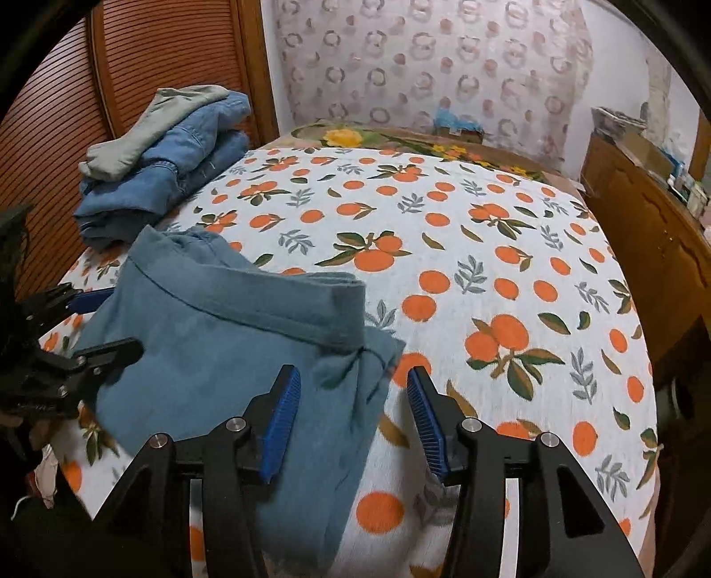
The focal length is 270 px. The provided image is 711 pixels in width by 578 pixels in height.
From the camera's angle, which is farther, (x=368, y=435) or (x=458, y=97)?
(x=458, y=97)

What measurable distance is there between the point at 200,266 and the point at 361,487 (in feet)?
0.516

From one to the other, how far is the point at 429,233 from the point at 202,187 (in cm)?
29.6

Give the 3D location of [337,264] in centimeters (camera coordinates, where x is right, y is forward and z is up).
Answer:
(-0.9, 19.3, 3.1)

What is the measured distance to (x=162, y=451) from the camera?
6.1cm

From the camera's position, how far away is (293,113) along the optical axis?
74.52 inches

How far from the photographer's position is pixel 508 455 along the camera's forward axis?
0.221 ft

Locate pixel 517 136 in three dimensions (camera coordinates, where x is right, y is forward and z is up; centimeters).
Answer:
(110.7, 139.3, 115.2)

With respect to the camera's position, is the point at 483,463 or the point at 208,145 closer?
the point at 483,463

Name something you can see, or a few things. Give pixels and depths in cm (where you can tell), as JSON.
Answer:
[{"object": "slatted wooden door", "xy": [133, 67]}, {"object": "pants", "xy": [222, 347], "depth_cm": 14.1}]

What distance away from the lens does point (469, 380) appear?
13.4 cm

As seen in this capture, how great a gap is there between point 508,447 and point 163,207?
34.5cm

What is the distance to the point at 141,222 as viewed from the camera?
9.75 inches

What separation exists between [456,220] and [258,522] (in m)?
0.241

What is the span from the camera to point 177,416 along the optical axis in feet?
0.388

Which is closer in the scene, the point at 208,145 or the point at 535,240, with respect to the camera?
the point at 535,240

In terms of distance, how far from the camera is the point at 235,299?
0.490ft

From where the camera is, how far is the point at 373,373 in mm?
130
